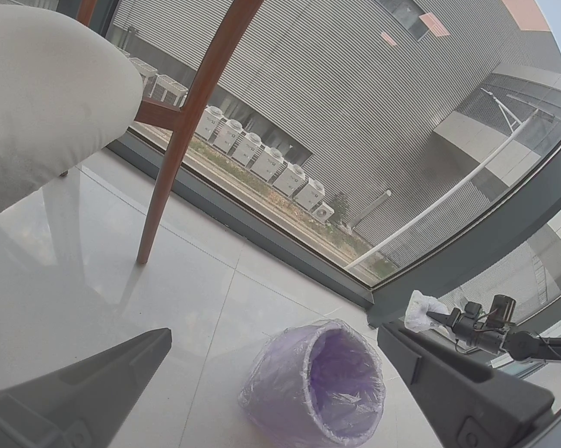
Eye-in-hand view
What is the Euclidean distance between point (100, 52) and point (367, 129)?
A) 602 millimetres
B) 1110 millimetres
A
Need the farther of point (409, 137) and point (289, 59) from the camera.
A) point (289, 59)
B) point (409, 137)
B
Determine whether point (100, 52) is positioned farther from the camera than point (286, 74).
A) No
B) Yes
A
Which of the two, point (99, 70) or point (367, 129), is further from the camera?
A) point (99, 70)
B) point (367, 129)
B
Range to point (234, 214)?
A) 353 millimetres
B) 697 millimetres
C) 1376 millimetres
B
